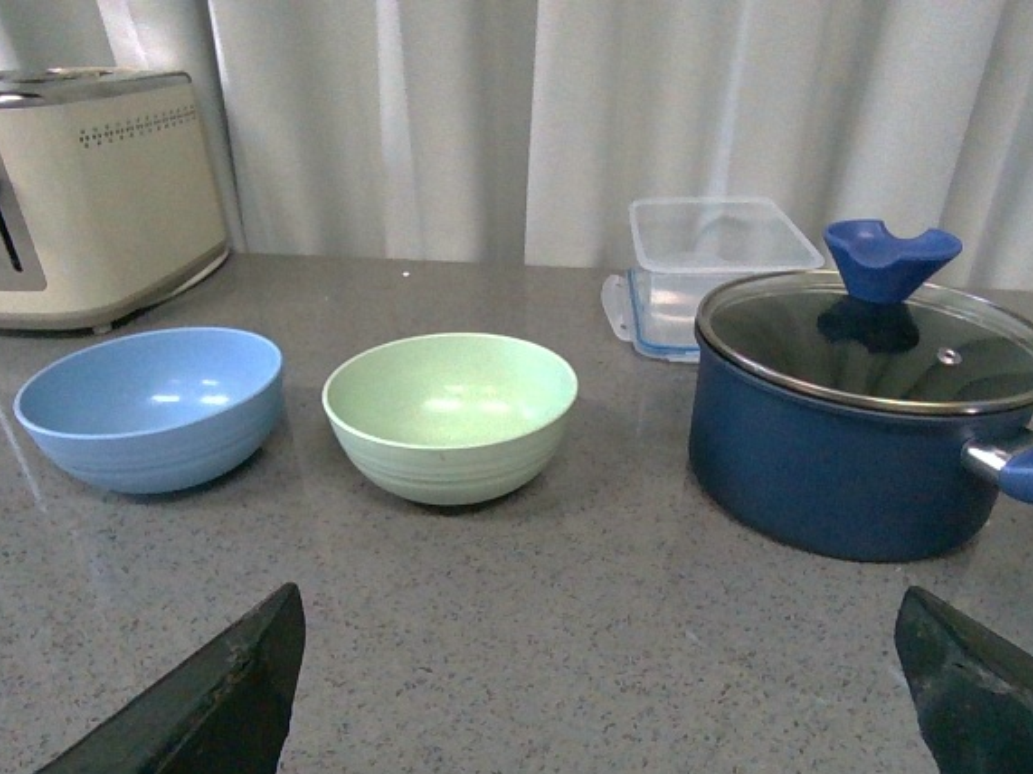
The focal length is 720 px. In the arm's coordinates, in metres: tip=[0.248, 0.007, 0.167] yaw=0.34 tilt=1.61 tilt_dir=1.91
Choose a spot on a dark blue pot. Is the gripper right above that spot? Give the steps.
Dark blue pot: pixel (867, 415)
Spot straight below the gripper: below the image
Offset right in the image ≈ 0.129 m
Offset up in the image ≈ 0.189 m
Image right, in the arm's axes = (cos(yaw), sin(yaw)) = (cos(0.34), sin(0.34)) = (0.943, 0.333)
Image up, in the arm's axes = (-sin(yaw), cos(yaw)) = (-0.333, 0.943)
Move = offset right * image right + offset up * image up = 0.129 * (0.943, 0.333) + 0.189 * (-0.333, 0.943) = (0.059, 0.221) m
Goal = tip + move = (0.248, 0.007) + (0.059, 0.221) = (0.307, 0.228) m
Length of the move = sqrt(0.059^2 + 0.221^2) = 0.229 m
Lined up (within 0.02 m)? 0.229 >= 0.02, so no
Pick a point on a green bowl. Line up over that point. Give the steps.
Green bowl: pixel (449, 415)
Spot straight below the gripper: below the image
Offset right in the image ≈ -0.059 m
Offset up in the image ≈ 0.315 m
Image right, in the arm's axes = (cos(yaw), sin(yaw)) = (cos(0.34), sin(0.34)) = (0.943, 0.333)
Image up, in the arm's axes = (-sin(yaw), cos(yaw)) = (-0.333, 0.943)
Move = offset right * image right + offset up * image up = -0.059 * (0.943, 0.333) + 0.315 * (-0.333, 0.943) = (-0.161, 0.277) m
Goal = tip + move = (0.248, 0.007) + (-0.161, 0.277) = (0.087, 0.284) m
Length of the move = sqrt((-0.161)^2 + 0.277^2) = 0.320 m
Lined up already (within 0.02 m)? 0.320 >= 0.02, so no
